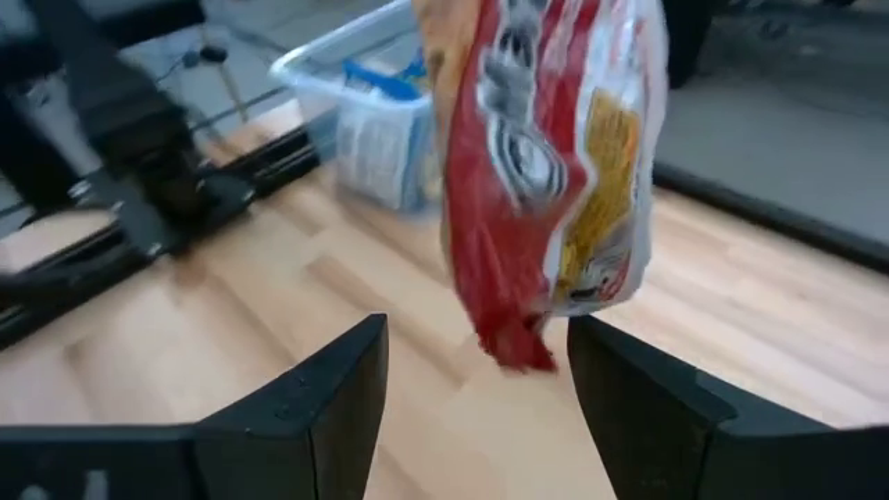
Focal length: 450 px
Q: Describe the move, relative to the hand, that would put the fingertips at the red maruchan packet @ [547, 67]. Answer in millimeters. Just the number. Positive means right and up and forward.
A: [9, 58, -8]
